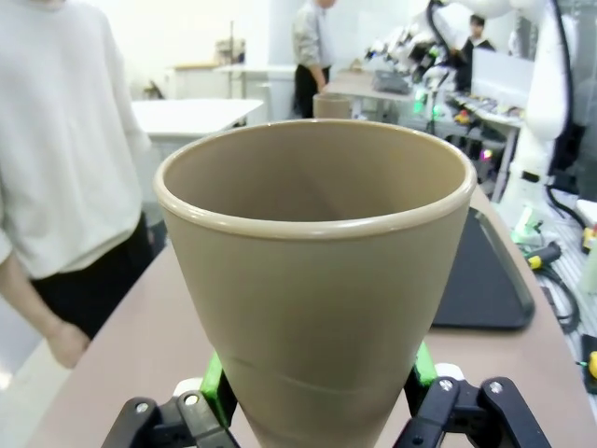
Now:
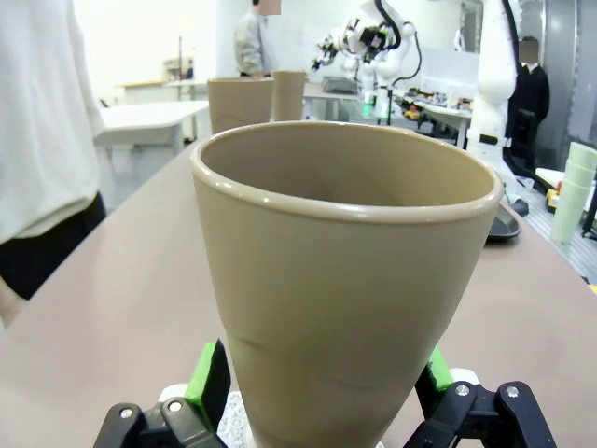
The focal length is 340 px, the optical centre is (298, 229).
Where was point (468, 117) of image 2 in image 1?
[517, 126]
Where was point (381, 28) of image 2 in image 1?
[432, 48]
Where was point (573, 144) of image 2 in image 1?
out of view
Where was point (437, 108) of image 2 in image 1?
[486, 114]
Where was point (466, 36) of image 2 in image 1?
[522, 36]
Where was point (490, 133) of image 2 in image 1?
[532, 170]
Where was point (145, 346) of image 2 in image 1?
hidden
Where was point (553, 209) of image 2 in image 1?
[587, 250]
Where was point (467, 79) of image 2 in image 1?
[519, 87]
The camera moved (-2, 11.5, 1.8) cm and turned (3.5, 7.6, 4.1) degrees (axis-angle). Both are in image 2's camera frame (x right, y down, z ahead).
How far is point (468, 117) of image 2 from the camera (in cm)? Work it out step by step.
In image 1: (517, 126)
Lens distortion: too large to triangulate
Depth: about 208.3 cm
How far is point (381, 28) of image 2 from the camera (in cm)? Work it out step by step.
In image 1: (432, 48)
Lens distortion: too large to triangulate
Depth: about 88.8 cm
